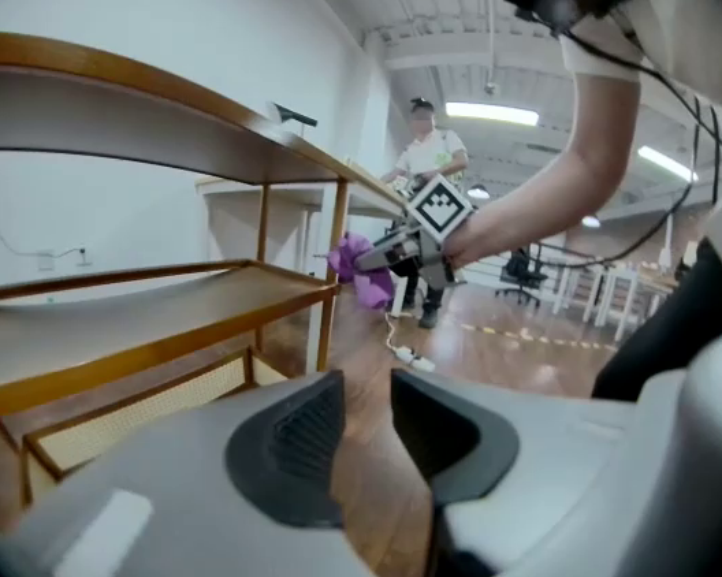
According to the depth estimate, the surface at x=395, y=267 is 33.5 centimetres from the camera.
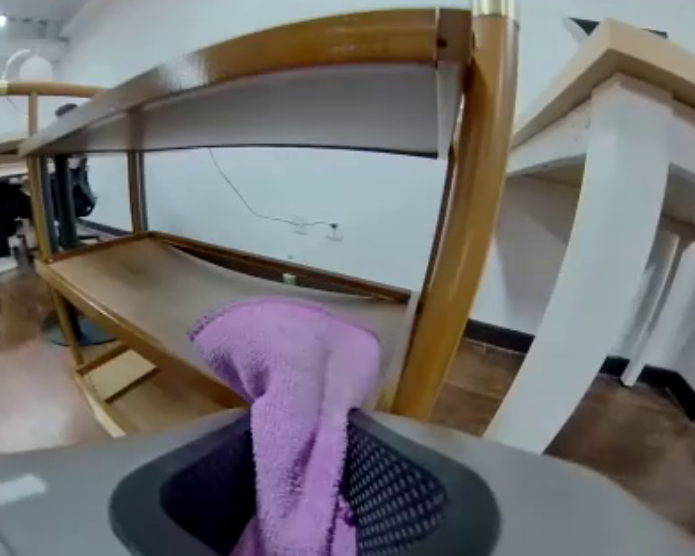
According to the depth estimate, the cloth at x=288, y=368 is 8.6 centimetres from the camera.
